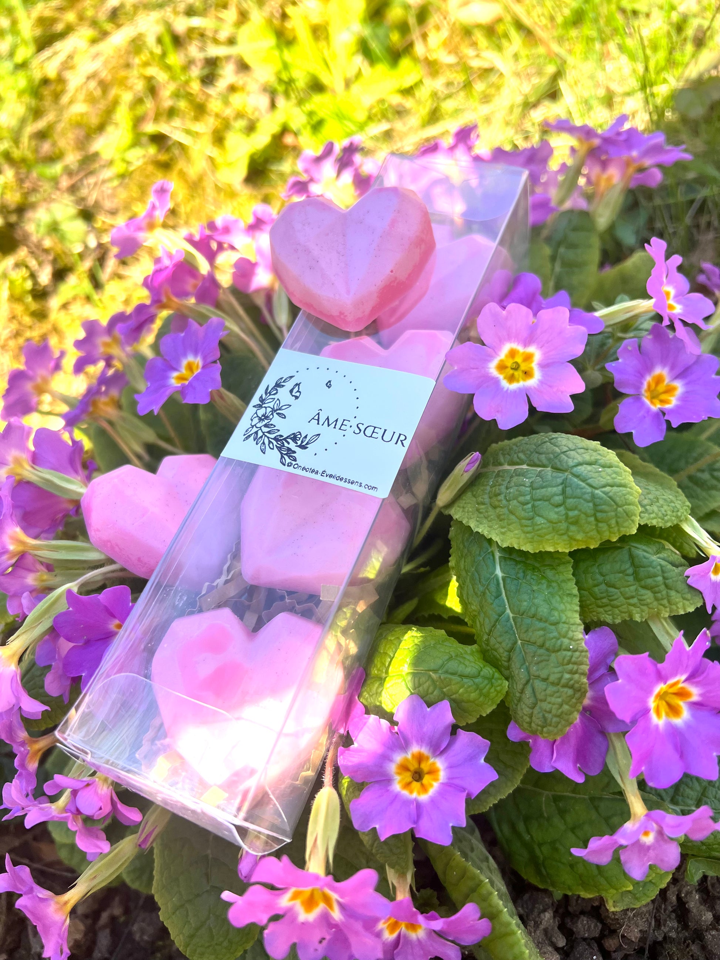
From the viewpoint of this photo, the transparent packaging near column 293, row 558 is 239mm away.
Along the camera's viewing axis, the white paper label near column 332, row 420 is 250mm out.
The image puts the heart shaped soap near column 239, row 692 at a depth of 229mm.
The camera is separated from the green leaf near column 525, row 626 by 235mm.
The distance from the camera to the purple primrose flower near column 586, row 723 comes out to 235mm.
The camera is separated from the spot at pixel column 254, row 533 by 244mm.
Along the camera's viewing axis, the spot at pixel column 208, row 555 is 254mm out.
From where the picture was taken, the spot at pixel column 332, row 614 is about 242mm away.
